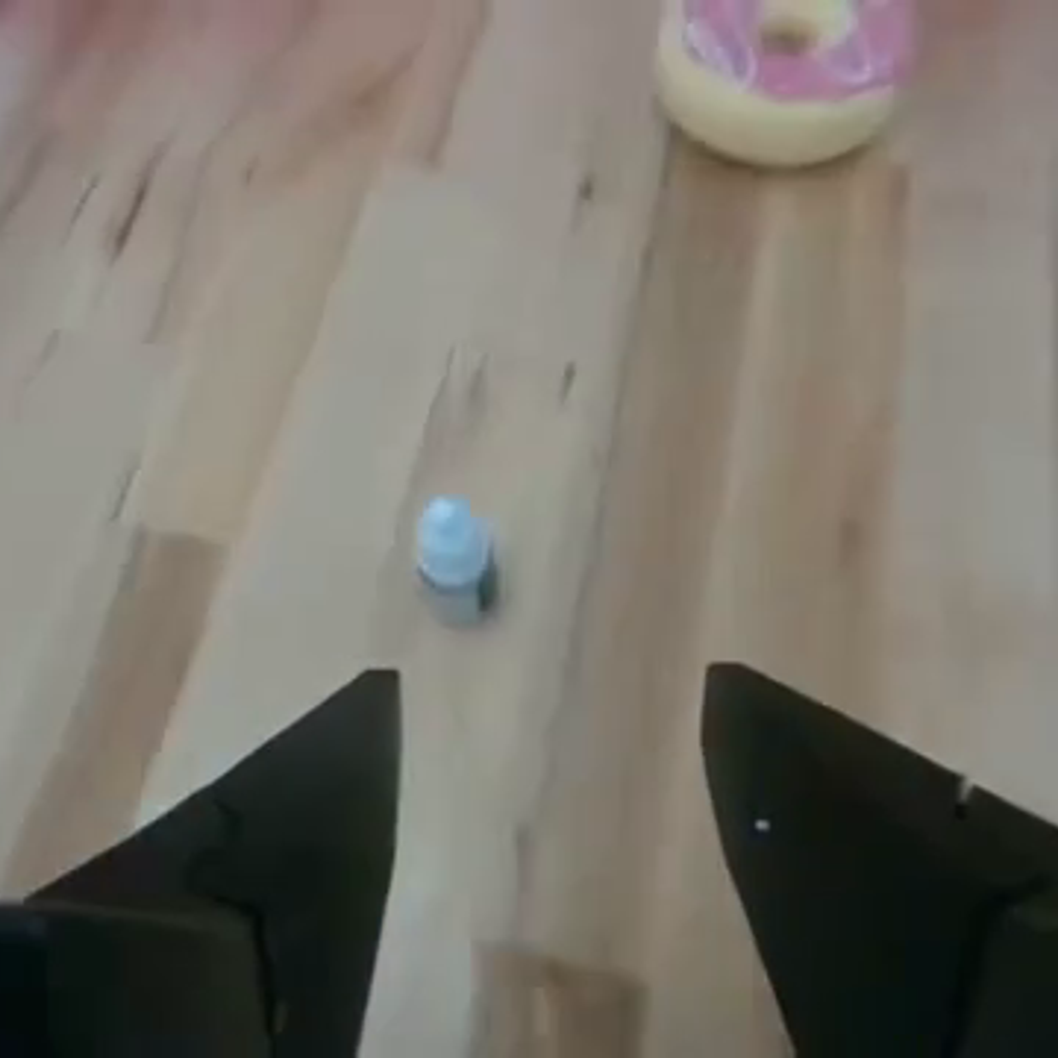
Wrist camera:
<question>For an observer opposite the camera and looking at it, does the tiny bottle at [454, 553] appear to the left of the pink donut?</question>
<answer>no</answer>
<question>Which of the tiny bottle at [454, 553] or the pink donut survives longer if the picture is cropped downward from its top?</question>
<answer>the tiny bottle</answer>
<question>Suppose the picture is mirrored left-to-right. Is the pink donut then to the right or left of the tiny bottle at [454, 553]?</question>
<answer>left</answer>
<question>Cropping away the upper part of the picture bit by bit, which of the pink donut or the tiny bottle at [454, 553] is the last to remain?</question>
<answer>the tiny bottle</answer>
